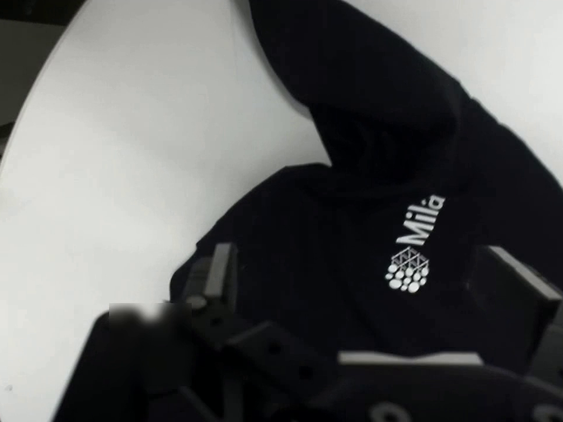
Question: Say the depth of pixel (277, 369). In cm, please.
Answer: approximately 8 cm

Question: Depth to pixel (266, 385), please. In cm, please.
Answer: approximately 9 cm

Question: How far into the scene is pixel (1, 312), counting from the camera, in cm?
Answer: approximately 33 cm

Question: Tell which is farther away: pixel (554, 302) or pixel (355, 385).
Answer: pixel (554, 302)

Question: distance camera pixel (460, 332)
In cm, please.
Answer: approximately 31 cm

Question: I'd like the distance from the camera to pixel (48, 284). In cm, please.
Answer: approximately 33 cm

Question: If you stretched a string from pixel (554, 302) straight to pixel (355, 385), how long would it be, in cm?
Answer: approximately 8 cm

